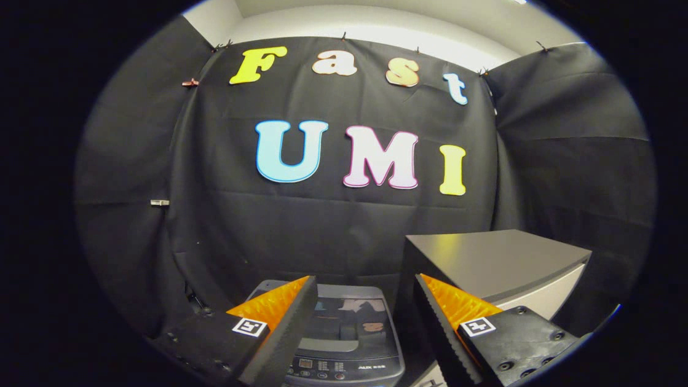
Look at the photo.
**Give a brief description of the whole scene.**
A gripper with two dark jaws and orange parts reaches in from the bottom of a round, wide-angle view. Behind it hang dark cloths decorated with large pastel and yellow letters. A dark machine with a control panel sits low in the middle, next to a grey box-shaped unit on the right.

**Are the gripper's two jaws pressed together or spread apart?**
Spread apart

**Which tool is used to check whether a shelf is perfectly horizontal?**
A spirit level

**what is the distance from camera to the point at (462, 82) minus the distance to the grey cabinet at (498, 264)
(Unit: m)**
~0.729 meters.

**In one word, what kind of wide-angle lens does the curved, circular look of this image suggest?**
Fisheye

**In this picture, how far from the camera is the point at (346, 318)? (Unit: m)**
~0.398 meters.

